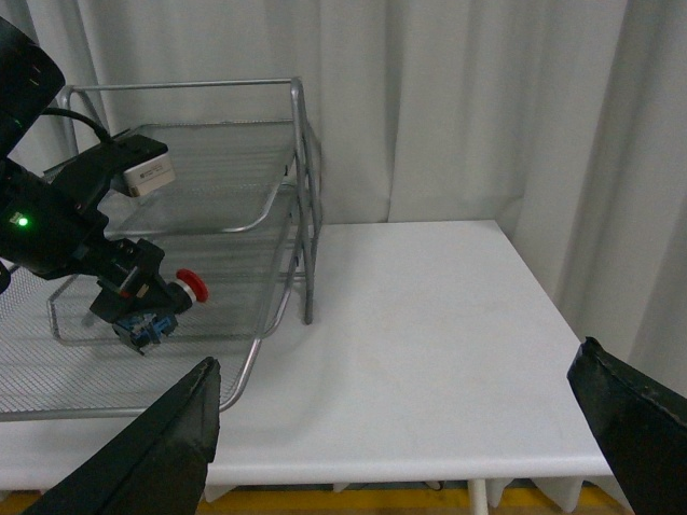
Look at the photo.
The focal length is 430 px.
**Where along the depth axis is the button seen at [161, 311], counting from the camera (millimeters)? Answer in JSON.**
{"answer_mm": 351}

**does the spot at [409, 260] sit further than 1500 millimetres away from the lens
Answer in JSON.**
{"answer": false}

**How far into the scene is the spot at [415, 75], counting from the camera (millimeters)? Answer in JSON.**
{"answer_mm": 608}

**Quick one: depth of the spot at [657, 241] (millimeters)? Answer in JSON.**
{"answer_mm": 655}

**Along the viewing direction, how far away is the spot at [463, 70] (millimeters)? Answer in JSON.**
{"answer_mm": 609}

